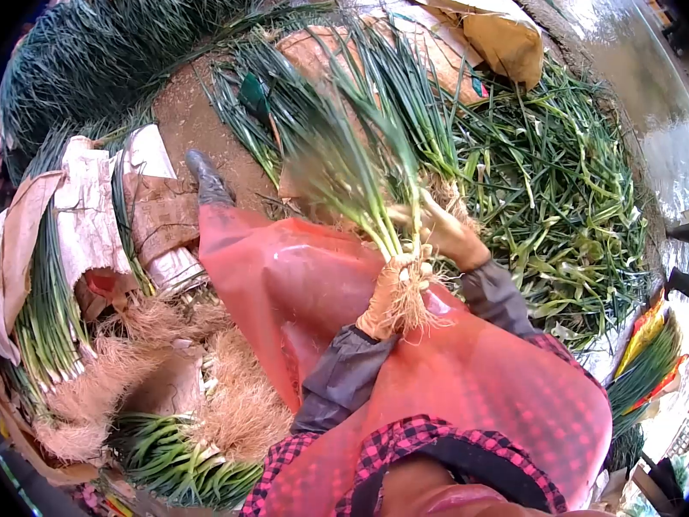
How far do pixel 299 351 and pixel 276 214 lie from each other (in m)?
0.477

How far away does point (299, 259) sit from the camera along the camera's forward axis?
39.5cm

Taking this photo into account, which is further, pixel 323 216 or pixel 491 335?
pixel 323 216

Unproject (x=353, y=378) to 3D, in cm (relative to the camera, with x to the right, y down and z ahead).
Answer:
(1.2, 16.9, 34.7)

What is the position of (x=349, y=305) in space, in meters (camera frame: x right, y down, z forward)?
(0.008, 0.072, 0.402)

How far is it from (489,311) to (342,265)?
0.249 meters

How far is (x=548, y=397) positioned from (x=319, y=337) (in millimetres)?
363

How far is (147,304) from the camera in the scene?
0.443 meters

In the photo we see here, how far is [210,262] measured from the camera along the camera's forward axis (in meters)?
0.436

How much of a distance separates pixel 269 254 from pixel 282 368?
20.7cm

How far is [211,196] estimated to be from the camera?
61.6 centimetres

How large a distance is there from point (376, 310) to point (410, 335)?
62mm

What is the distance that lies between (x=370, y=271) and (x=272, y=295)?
0.538 ft

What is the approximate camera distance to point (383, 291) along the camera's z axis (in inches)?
14.78

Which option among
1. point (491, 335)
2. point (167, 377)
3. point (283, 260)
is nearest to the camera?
point (491, 335)

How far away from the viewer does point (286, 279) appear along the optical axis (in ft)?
1.272

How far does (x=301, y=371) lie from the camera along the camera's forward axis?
0.424 m

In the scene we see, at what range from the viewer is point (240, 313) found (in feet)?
1.390

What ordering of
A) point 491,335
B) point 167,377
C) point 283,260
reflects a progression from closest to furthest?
1. point 491,335
2. point 283,260
3. point 167,377

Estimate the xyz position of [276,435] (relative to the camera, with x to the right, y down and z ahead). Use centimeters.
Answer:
(-12.7, 31.9, 38.9)

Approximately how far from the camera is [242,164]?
0.767m
